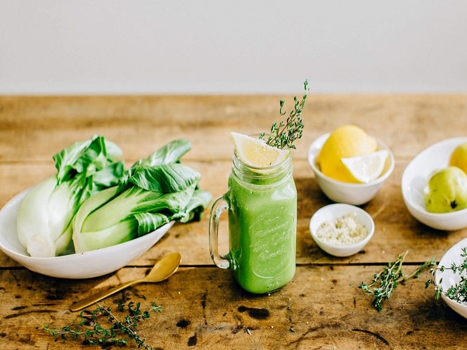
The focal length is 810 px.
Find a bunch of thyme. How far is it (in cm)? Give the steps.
Pixel: (113, 331)
Endpoints: (43, 327), (161, 311)
Apparent size = sqrt((161 - 43)^2 + (327 - 311)^2) = 119 px
Physical size: about 11.5 cm
Depth = focal length * physical size / apparent size = 810 * 11.5 / 119 = 78.3 cm
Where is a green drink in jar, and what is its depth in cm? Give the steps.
Pixel: (258, 223)
Endpoints: (248, 141), (255, 292)
Apparent size = sqrt((255 - 248)^2 + (292 - 141)^2) = 151 px
Physical size: about 14.4 cm
Depth = focal length * physical size / apparent size = 810 * 14.4 / 151 = 77.2 cm
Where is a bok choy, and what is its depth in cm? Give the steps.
Pixel: (141, 201)
Endpoints: (74, 240), (195, 170)
Apparent size = sqrt((195 - 74)^2 + (240 - 170)^2) = 140 px
Physical size: about 14.4 cm
Depth = focal length * physical size / apparent size = 810 * 14.4 / 140 = 83.3 cm
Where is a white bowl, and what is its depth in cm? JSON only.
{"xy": [422, 178], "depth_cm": 93.7}
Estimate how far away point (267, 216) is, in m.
0.760
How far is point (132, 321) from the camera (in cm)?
78.4
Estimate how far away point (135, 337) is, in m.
0.766
